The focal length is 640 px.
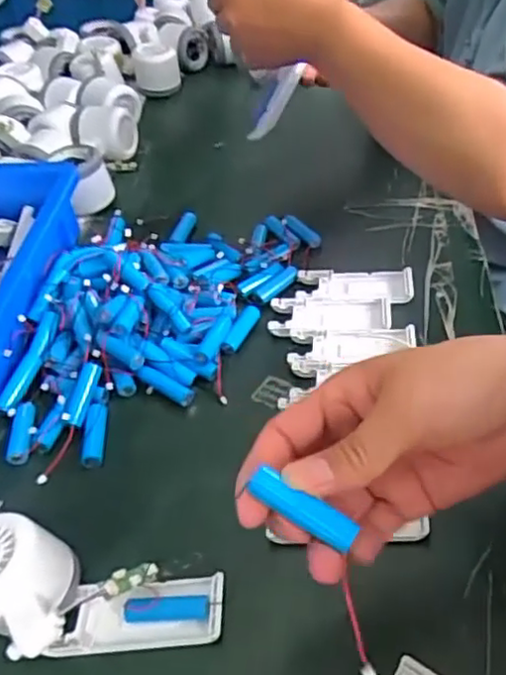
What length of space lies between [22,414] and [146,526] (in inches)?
5.56

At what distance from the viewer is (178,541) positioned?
42.7cm

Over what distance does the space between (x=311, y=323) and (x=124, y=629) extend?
0.921 ft

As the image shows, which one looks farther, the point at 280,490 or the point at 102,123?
the point at 102,123

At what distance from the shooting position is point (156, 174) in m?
0.806

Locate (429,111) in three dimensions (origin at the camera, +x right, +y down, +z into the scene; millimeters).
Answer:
(131, -165, 458)

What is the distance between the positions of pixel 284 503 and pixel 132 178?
0.606 metres

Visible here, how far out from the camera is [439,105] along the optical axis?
45.5 centimetres

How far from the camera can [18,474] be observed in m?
0.480

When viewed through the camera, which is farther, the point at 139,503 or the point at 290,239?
the point at 290,239

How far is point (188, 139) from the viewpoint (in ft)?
2.804

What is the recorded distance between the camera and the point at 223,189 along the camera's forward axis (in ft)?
2.611

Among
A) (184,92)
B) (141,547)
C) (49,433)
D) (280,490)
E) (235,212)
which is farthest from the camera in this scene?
(184,92)

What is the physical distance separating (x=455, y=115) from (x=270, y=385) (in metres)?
0.248

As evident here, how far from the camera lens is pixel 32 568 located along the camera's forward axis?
0.379 metres

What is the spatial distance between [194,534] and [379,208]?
410 mm

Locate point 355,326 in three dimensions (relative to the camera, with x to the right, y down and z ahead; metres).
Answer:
(0.091, -0.009, 0.545)

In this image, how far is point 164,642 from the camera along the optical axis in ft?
1.249

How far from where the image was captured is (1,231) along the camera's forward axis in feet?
2.222

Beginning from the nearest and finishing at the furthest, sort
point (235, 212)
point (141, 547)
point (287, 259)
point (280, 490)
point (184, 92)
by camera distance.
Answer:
point (280, 490) → point (141, 547) → point (287, 259) → point (235, 212) → point (184, 92)

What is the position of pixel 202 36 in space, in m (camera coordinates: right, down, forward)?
(-0.068, -0.448, 0.994)

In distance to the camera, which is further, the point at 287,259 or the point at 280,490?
the point at 287,259

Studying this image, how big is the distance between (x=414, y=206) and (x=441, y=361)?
0.429 m
